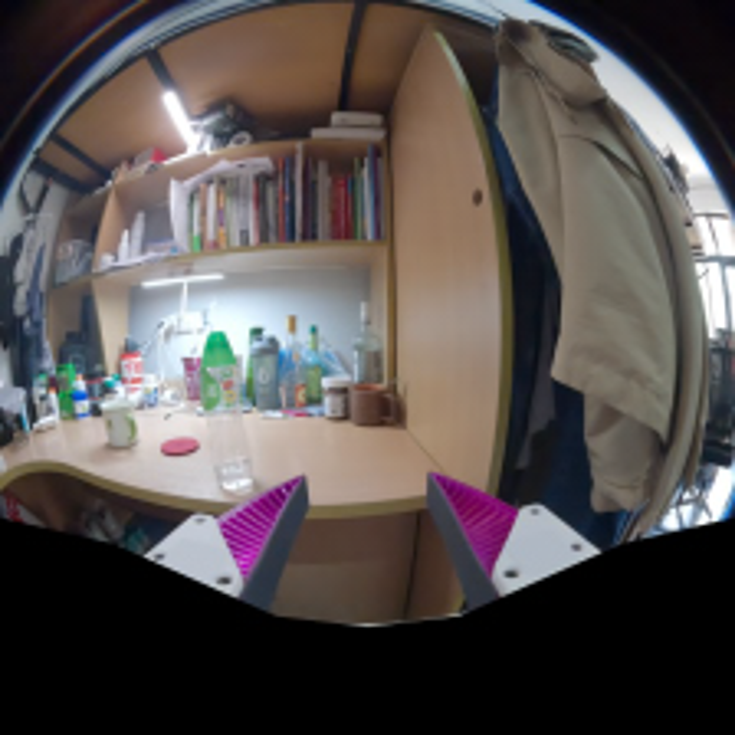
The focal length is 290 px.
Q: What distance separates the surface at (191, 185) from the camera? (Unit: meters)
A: That's 0.620 m.
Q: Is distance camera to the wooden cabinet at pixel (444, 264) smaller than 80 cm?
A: yes
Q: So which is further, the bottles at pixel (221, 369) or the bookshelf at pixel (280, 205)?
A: Farther: the bookshelf
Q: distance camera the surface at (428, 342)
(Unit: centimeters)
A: I'd estimate 52.3 cm.
